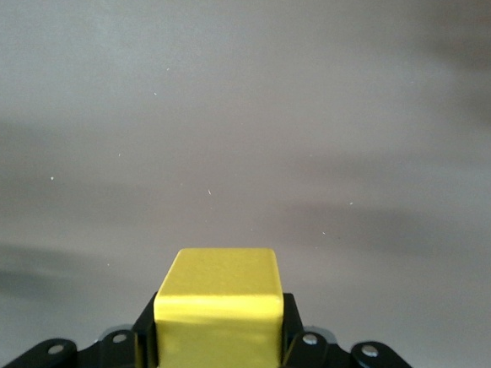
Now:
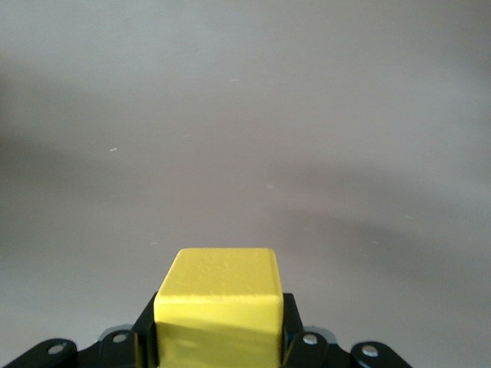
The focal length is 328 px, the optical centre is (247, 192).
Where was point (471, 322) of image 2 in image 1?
[436, 303]
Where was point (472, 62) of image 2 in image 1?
[385, 45]
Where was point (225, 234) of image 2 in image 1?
[177, 247]
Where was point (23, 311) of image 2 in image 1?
out of view
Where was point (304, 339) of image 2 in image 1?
on the gripper
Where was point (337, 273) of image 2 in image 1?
[294, 272]
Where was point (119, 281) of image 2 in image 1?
[83, 308]
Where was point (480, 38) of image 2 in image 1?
[389, 21]
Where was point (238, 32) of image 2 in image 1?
[152, 48]
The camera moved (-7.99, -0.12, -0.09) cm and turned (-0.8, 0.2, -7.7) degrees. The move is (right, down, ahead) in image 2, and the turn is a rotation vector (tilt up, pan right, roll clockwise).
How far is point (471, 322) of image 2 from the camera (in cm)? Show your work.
Match in image 1: (436, 303)
Lens distortion: small
Corrected for the turn = (436, 303) rotated by (0.8, -0.2, 7.7) degrees = (417, 322)
Parallax in x = 417 − 471 = -54 px
Pixels from centre = 417 − 247 = 170 px
Depth = (focal length × move right − pixels from centre × move ahead) ÷ parallax = (328 × (-7.99) − 170 × (-0.09)) ÷ (-54) = (-2620.72 − (-15.3)) ÷ (-54) = -2605.42 ÷ (-54) = 48.2 cm
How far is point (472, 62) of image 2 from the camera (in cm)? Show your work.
Match in image 1: (385, 45)
Lens distortion: small
Corrected for the turn = (385, 45) rotated by (0.8, -0.2, 7.7) degrees = (403, 60)
Parallax in x = 403 − 472 = -69 px
Pixels from centre = 403 − 247 = 156 px
Depth = (focal length × move right − pixels from centre × move ahead) ÷ parallax = (328 × (-7.99) − 156 × (-0.09)) ÷ (-69) = (-2620.72 − (-14.04)) ÷ (-69) = -2606.68 ÷ (-69) = 37.8 cm
